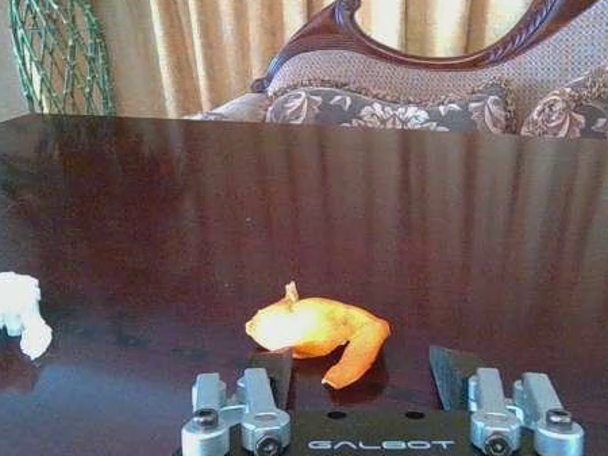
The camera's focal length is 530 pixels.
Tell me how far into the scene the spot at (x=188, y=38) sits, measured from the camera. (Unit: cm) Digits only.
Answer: 239.9
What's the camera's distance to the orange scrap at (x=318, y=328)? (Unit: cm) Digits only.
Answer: 22.2
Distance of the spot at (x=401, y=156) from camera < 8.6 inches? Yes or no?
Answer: No
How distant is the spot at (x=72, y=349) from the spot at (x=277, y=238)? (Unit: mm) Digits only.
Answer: 134
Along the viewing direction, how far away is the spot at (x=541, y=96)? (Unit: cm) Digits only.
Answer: 142.0
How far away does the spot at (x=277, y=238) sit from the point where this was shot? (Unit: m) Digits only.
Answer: 0.335
